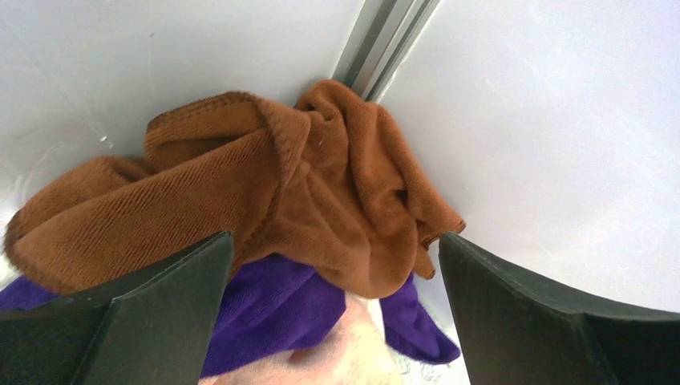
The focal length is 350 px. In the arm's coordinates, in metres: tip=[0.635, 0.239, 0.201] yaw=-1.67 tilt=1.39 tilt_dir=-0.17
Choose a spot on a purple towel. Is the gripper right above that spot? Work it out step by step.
Purple towel: pixel (273, 308)
Where the gripper would land: (297, 278)
Offset right in the image ≈ -0.011 m
Offset up in the image ≈ -0.017 m
Image right, in the arm's axes = (cos(yaw), sin(yaw)) = (cos(-1.67), sin(-1.67)) = (-0.099, -0.995)
Image up, in the arm's axes = (-sin(yaw), cos(yaw)) = (0.995, -0.099)
Move = offset right · image right + offset up · image up = -0.011 · (-0.099, -0.995) + (-0.017) · (0.995, -0.099) = (-0.016, 0.013) m
Goal = tip + move = (0.635, 0.239) + (-0.016, 0.013) = (0.619, 0.252) m
Distance to move = √((-0.016)² + 0.013²) = 0.021 m
Lined up (within 0.02 m)? 0.021 ≥ 0.02, so no
